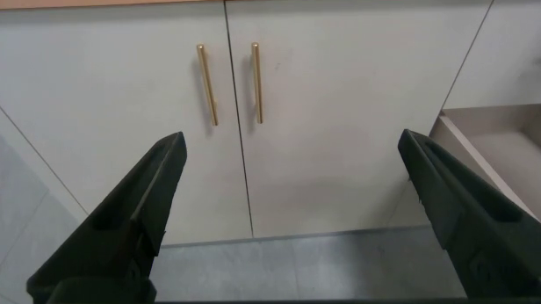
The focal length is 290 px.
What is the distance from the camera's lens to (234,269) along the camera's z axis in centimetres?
87.4

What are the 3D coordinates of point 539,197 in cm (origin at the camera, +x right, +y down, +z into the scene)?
(61.0, 10.3, 63.8)

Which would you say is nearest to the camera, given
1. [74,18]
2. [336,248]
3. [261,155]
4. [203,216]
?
[74,18]

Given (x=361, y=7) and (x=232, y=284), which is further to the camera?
(x=232, y=284)

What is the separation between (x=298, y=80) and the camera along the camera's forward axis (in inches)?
19.24

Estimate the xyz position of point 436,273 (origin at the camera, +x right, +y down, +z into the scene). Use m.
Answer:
(0.513, 0.378, 0.877)

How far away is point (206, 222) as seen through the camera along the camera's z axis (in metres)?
0.760

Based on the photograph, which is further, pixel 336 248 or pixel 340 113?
pixel 336 248

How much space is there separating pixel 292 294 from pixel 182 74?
677 mm

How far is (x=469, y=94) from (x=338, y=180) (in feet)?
1.054

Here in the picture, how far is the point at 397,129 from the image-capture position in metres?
0.595

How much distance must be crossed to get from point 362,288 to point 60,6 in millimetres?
929

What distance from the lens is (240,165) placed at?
62.2cm

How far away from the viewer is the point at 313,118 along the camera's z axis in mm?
551

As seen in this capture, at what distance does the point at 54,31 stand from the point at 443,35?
58.2cm

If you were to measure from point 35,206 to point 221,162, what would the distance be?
38.9 cm

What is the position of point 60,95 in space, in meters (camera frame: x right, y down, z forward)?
(-0.342, -0.092, 0.465)

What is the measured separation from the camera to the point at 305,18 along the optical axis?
0.416 metres

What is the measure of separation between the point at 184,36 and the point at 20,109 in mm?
314

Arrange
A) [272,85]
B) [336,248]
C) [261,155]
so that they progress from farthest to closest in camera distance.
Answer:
[336,248] → [261,155] → [272,85]

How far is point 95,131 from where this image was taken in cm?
52.1

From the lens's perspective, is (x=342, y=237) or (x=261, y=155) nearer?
(x=261, y=155)

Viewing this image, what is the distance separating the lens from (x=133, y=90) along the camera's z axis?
0.469 metres
